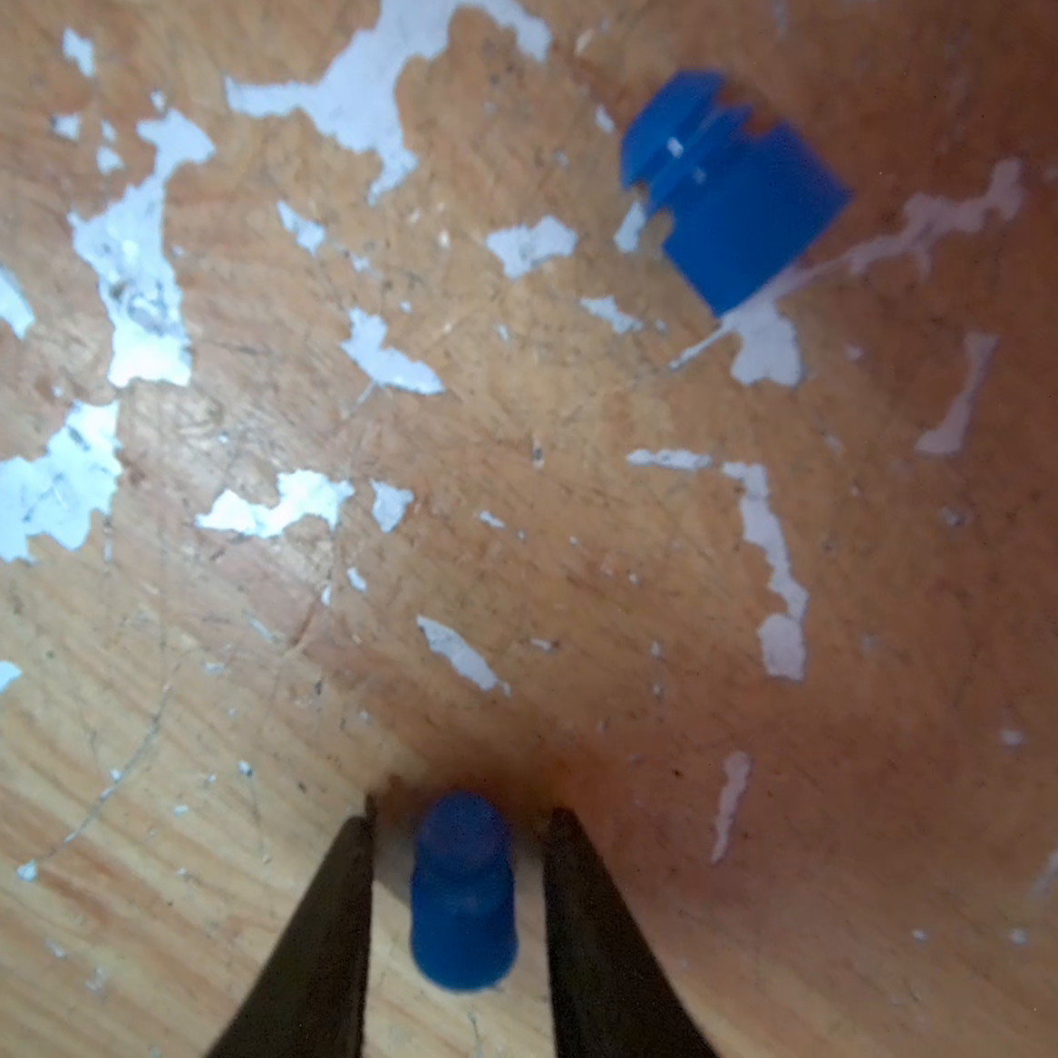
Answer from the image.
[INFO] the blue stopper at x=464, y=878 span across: 15 mm
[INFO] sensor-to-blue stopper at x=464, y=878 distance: 85 mm
